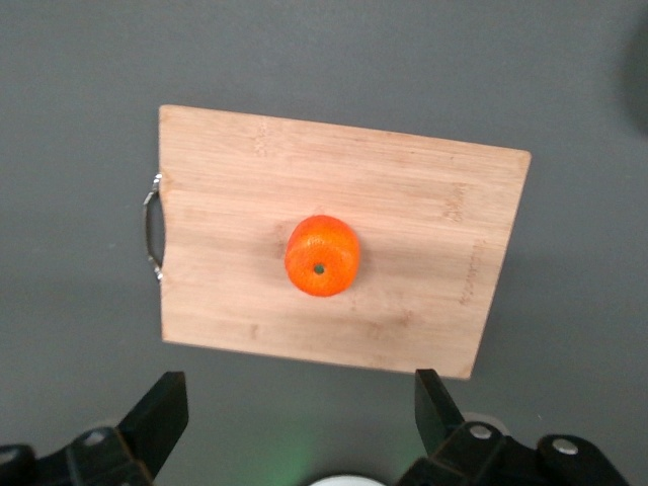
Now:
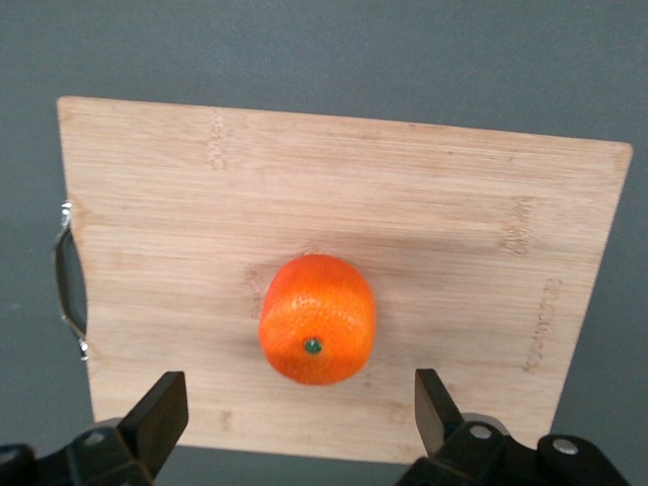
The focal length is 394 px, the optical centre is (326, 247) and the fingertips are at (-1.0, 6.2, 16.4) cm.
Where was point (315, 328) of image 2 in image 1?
[321, 257]
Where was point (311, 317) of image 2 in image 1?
[318, 250]
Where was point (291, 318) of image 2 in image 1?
[306, 250]
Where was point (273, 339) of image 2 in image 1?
[294, 264]
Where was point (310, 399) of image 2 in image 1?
[313, 317]
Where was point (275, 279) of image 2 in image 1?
[296, 228]
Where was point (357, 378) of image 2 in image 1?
[347, 303]
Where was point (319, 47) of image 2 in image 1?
[331, 79]
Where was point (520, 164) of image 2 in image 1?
[458, 162]
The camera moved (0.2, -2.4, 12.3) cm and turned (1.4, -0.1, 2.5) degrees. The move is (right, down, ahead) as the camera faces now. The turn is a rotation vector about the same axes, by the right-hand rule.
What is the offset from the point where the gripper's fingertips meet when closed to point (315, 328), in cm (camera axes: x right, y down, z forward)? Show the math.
Same point in image 1: (321, 257)
Lens distortion: small
Corrected for the turn = (321, 257) rotated by (-1.4, 0.1, -2.5) degrees = (322, 267)
Disparity in y = 267 - 328 = -61 px
Pixels from centre = 267 - 247 = 20 px
Depth = (focal length · move down - pixels from centre · move ahead) / disparity = (394 · (-2.4) - 20 · 12.3) / (-61) = (-945.6 - 246) / (-61) = -1191.6 / (-61) = 19.5 cm
Right of the camera = (x - centre x) · depth / focal length = (315 - 326) · 19.5 / 394 = -0.5 cm
Down from the camera = (y - centre y) · depth / focal length = (328 - 247) · 19.5 / 394 = 4.0 cm
Offset = (right, down, depth) - fingertips = (-0.5, 4.0, 19.5) - (-1.0, 6.2, 16.4) = (0.5, -2.2, 3.1) cm
Would the fingertips close on that exact spot? no
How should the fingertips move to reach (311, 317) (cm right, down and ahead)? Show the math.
Same point in image 1: (318, 250)
Lens distortion: small
Corrected for the turn = (318, 250) rotated by (-1.4, 0.1, -2.5) degrees = (319, 260)
Disparity in y = 260 - 317 = -57 px
Pixels from centre = 260 - 247 = 13 px
Depth = (focal length · move down - pixels from centre · move ahead) / disparity = (394 · (-2.4) - 13 · 12.3) / (-57) = (-945.6 - 159.9) / (-57) = -1105.5 / (-57) = 19.4 cm
Right of the camera = (x - centre x) · depth / focal length = (311 - 326) · 19.4 / 394 = -0.7 cm
Down from the camera = (y - centre y) · depth / focal length = (317 - 247) · 19.4 / 394 = 3.4 cm
Offset = (right, down, depth) - fingertips = (-0.7, 3.4, 19.4) - (-1.0, 6.2, 16.4) = (0.3, -2.8, 3.0) cm
Would the fingertips close on that exact spot? no
